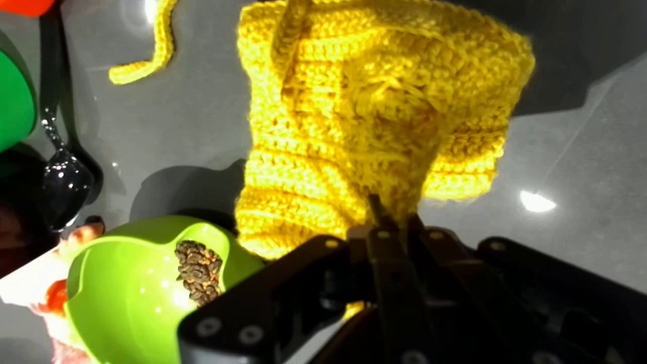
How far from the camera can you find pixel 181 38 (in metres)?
0.283

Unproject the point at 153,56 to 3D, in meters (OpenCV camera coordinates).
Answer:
(-0.137, -0.100, 0.296)

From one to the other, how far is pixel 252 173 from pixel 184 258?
0.196m

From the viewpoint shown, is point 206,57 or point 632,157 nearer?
point 632,157

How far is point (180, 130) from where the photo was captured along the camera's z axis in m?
0.317

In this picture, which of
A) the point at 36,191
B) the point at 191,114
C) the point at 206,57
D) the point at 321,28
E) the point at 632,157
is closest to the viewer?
the point at 321,28

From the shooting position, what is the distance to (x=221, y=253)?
253 mm

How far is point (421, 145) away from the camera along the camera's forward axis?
0.160 meters

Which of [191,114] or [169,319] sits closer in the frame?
[191,114]

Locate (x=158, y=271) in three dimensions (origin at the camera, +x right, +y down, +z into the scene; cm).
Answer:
(-16.3, 8.7, 36.4)

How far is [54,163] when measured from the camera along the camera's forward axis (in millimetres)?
353

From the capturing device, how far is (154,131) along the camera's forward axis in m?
0.326

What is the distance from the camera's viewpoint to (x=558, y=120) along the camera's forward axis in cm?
23.0

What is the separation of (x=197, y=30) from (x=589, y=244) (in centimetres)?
31.7

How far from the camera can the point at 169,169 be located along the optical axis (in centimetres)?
33.7

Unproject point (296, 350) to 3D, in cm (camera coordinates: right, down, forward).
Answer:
(-0.8, 4.7, 10.4)

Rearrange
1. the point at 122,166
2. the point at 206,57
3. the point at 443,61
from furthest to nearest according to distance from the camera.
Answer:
the point at 122,166 > the point at 206,57 > the point at 443,61

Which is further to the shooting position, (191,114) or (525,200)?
(191,114)

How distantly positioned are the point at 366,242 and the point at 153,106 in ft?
0.850

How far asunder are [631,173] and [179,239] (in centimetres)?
29.0

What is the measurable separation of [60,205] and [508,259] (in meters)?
0.388

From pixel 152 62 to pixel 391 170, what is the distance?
8.83 inches

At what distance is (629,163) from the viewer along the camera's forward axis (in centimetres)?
22.6
